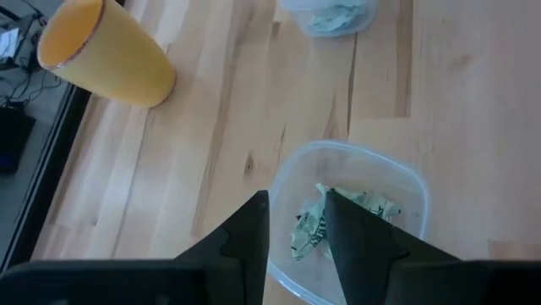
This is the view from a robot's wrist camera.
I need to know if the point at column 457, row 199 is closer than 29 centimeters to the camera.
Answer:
Yes
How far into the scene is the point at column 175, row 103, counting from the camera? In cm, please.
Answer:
30.5 centimeters
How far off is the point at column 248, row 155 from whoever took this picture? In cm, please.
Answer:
24.6 centimeters
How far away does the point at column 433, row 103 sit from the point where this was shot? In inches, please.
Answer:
7.7 inches
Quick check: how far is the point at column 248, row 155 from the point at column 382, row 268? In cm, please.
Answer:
19.2 centimeters
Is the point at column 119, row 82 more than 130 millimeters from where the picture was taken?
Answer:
Yes
